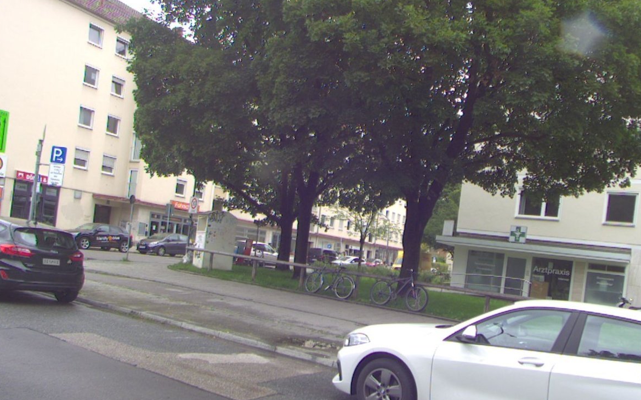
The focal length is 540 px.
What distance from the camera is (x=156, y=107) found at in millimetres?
16759

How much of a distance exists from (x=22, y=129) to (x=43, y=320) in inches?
1204

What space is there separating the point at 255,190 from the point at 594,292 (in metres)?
18.1

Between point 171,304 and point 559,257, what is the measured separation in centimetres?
2068

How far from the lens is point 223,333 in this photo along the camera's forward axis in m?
8.98

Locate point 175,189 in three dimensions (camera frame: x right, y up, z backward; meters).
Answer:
(-11.21, 0.66, -43.03)

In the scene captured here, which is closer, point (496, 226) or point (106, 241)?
point (496, 226)

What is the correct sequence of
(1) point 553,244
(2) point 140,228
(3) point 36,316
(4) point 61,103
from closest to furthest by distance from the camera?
(3) point 36,316
(1) point 553,244
(4) point 61,103
(2) point 140,228

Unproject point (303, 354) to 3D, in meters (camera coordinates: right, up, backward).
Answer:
(-0.95, -8.36, -29.74)

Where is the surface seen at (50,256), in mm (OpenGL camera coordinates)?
(-4875, -1010, -10049)

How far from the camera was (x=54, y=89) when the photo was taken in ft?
120

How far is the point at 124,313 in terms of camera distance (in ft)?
34.3

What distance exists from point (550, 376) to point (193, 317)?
730 cm

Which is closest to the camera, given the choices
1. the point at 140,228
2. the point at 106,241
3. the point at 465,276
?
the point at 465,276

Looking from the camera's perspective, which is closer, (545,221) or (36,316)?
(36,316)

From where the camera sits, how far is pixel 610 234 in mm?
24875

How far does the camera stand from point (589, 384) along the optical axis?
14.0 feet

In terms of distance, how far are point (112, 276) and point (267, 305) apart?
5.58m

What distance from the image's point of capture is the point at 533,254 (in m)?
26.6

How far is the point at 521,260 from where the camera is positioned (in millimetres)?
26880

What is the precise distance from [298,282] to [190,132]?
6083 millimetres

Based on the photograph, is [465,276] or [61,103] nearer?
[465,276]

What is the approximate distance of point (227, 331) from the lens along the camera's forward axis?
914 centimetres
